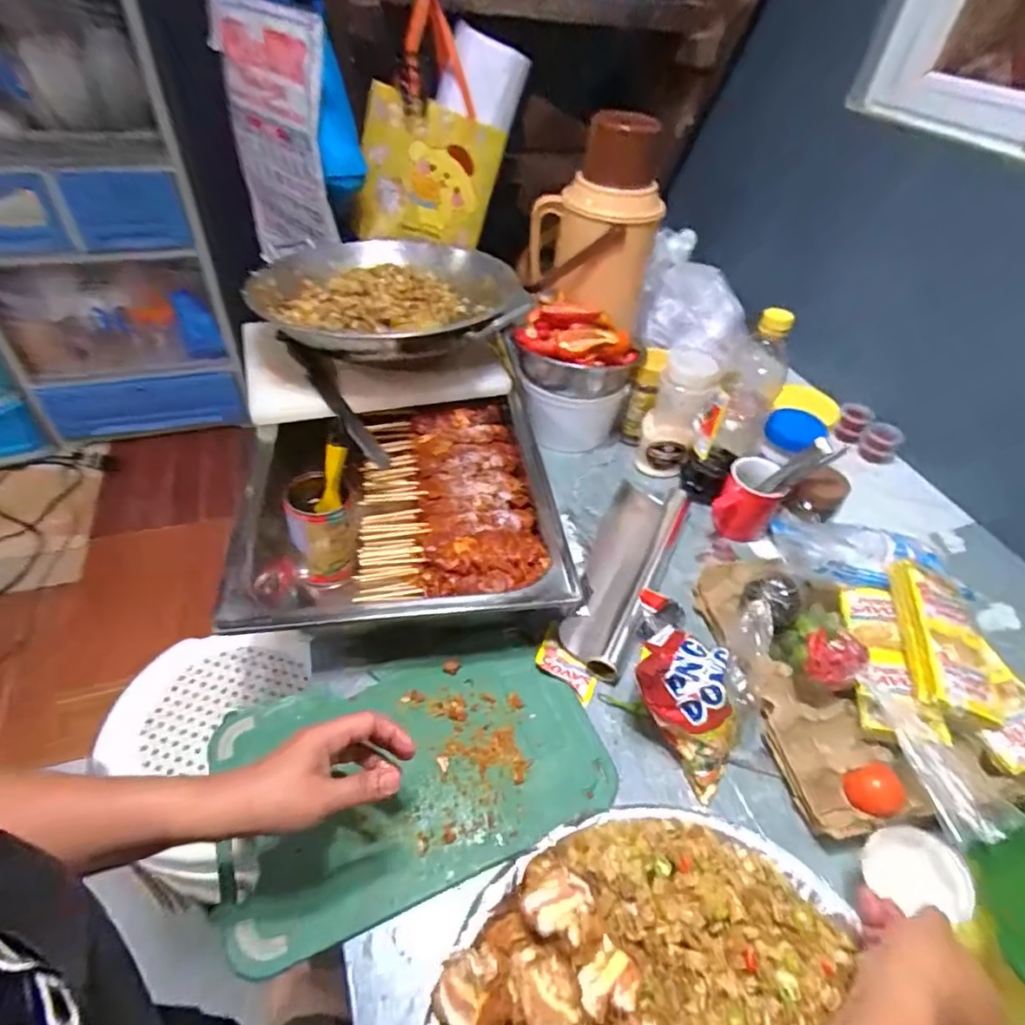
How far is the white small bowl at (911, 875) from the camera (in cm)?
44.4
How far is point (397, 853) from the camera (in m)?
0.53
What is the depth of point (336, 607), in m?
0.64
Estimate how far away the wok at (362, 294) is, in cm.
82.7
